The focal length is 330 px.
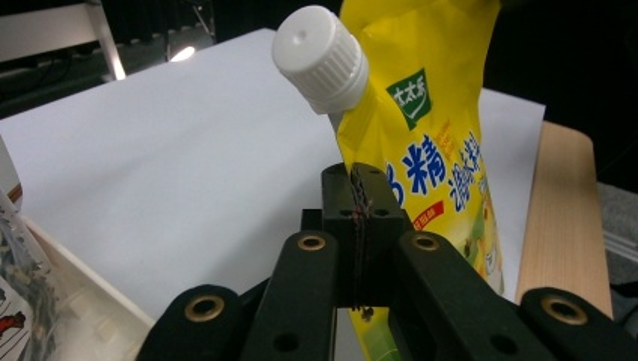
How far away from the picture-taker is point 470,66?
0.515ft

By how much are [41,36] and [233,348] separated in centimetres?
185.0

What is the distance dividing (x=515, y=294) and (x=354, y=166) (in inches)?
7.65

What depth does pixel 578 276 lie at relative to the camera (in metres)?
0.272

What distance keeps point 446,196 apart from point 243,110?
0.984 ft

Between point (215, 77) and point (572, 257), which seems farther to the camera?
point (215, 77)

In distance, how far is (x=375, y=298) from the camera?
0.284 ft

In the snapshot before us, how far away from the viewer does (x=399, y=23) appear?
11.9 cm

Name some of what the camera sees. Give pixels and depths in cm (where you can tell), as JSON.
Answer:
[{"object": "yellow film", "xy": [437, 151]}, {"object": "white screw cap", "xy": [319, 57], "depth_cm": 9.0}]

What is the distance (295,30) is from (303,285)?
73 millimetres

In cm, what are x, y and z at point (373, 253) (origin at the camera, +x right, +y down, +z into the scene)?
(1.4, 1.9, 8.4)

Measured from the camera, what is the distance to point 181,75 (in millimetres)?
449

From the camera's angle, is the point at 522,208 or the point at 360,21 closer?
the point at 360,21

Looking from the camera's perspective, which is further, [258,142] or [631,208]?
[631,208]

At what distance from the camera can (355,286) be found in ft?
0.283

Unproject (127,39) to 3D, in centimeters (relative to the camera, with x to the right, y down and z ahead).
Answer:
(-121.0, -89.0, 204.2)

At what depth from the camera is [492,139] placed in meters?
0.386

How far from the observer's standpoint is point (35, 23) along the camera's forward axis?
1.325 meters
